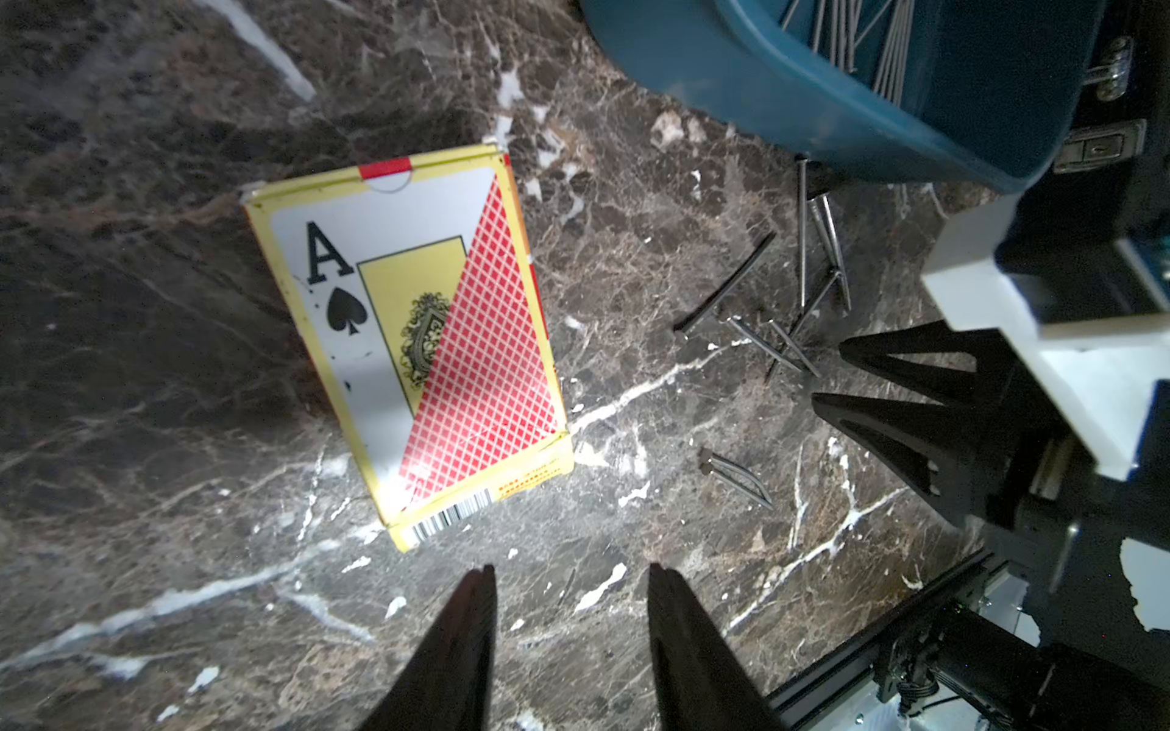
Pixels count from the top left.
> How long do you think the yellow cardboard playing-card box at x=396, y=245 is, in mm?
102 mm
> Judging by the image, how wide do you think the yellow cardboard playing-card box at x=396, y=245 is, in mm?
64 mm
> How far back from the lens is the yellow cardboard playing-card box at x=396, y=245, in mm?
110 mm
